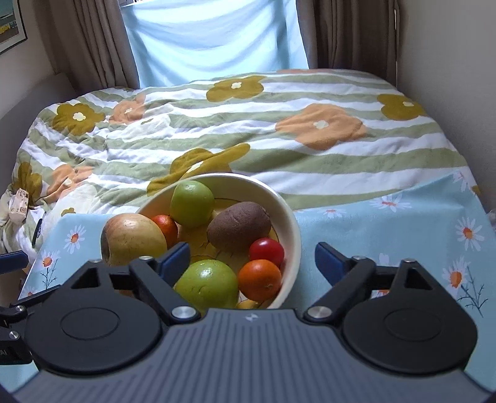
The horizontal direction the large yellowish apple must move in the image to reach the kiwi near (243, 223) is right.
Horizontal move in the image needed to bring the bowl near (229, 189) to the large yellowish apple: left.
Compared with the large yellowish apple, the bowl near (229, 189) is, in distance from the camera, farther.
